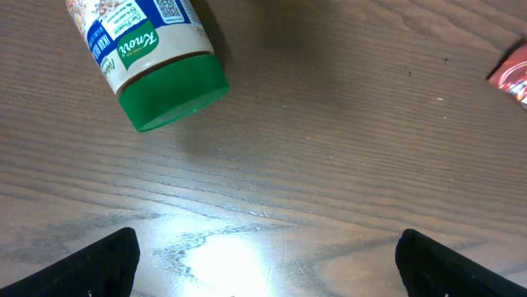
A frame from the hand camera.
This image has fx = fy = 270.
Q1. State which way the green lid at (173, 91) must move sideways for it to be horizontally centred in the photo.
A1. right

Q2. Taking the green lid at (173, 91) as the reference point, is the red snack pack at (507, 77) to the right or to the left in the picture?
A2. right

Q3. Advancing 0.04 m: do the gripper fingertips pass the green lid at (173, 91)?
A3. nope

Q4. camera-relative depth of the green lid at (173, 91) versus the red snack pack at (507, 77): closer or farther?
A4. closer

